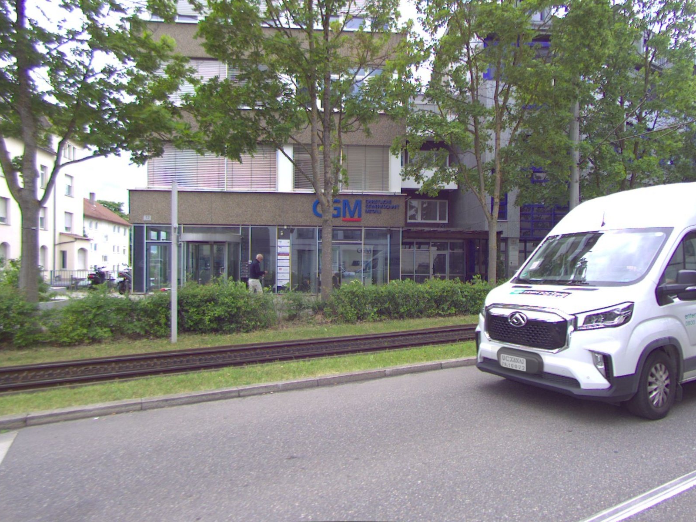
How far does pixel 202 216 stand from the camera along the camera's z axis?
17.7 meters

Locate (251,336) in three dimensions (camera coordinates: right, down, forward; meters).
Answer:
(-2.02, 1.53, 8.97)

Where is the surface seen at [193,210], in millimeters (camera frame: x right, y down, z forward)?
(-6380, -1993, 17719)

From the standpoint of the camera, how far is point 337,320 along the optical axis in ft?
35.5

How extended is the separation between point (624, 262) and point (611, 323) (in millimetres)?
2484

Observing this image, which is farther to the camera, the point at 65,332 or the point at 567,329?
the point at 65,332

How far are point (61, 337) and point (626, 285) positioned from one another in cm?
911

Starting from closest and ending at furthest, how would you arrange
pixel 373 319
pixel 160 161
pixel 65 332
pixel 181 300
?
pixel 65 332 → pixel 181 300 → pixel 373 319 → pixel 160 161

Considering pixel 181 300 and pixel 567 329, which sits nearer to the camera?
pixel 567 329

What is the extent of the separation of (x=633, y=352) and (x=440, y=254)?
871 inches

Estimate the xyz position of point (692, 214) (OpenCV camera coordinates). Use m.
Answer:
(4.22, -0.55, 5.21)

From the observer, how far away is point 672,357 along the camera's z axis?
4709 millimetres

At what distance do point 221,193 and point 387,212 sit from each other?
22.8 feet

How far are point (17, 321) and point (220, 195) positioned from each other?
10391 millimetres

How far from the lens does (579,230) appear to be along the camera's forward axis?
20.5 feet

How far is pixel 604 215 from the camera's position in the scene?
20.1ft

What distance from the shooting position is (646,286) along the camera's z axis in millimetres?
4614

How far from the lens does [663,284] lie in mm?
4695

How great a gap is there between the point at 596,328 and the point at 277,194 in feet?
48.9

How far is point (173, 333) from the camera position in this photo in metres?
8.78

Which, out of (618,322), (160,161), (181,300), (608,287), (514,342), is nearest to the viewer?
(618,322)

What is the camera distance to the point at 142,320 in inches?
357
